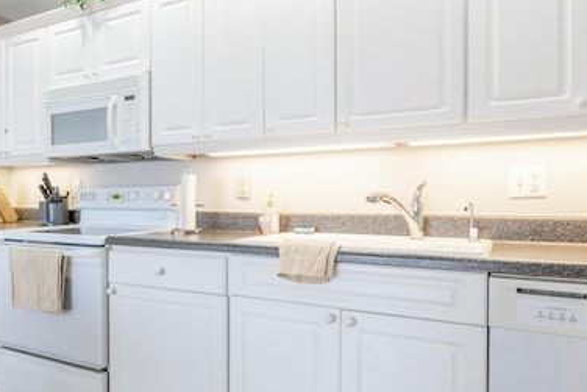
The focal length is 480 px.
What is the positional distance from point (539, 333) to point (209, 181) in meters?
1.74

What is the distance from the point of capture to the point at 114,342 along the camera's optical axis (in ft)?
6.75

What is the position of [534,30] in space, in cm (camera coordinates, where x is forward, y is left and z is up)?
(176, -79, 55)

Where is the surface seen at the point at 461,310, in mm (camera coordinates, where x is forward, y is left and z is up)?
(1520, -500, -350)

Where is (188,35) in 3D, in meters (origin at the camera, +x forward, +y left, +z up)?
(2.32, 0.53, 0.79)

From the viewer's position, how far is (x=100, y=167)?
3.02 meters

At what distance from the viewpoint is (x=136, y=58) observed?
2.46 meters

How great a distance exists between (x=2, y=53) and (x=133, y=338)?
216cm

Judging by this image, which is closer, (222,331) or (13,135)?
(222,331)

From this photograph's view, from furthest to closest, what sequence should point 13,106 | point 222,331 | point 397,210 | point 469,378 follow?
1. point 13,106
2. point 397,210
3. point 222,331
4. point 469,378

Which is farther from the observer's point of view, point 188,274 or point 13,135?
point 13,135

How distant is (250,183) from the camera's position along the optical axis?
8.35 feet

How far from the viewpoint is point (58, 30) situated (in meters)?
2.71

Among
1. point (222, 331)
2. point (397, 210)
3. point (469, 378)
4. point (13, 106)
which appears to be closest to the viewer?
point (469, 378)

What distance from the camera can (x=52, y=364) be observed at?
85.8 inches

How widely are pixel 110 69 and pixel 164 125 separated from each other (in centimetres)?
51

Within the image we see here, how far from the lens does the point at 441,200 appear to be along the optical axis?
2.18 m

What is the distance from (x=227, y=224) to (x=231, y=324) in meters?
0.83

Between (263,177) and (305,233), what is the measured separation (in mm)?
414

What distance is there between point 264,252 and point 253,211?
0.76 metres

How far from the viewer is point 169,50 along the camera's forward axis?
7.76 feet

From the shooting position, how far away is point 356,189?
232 cm

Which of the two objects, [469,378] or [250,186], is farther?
[250,186]
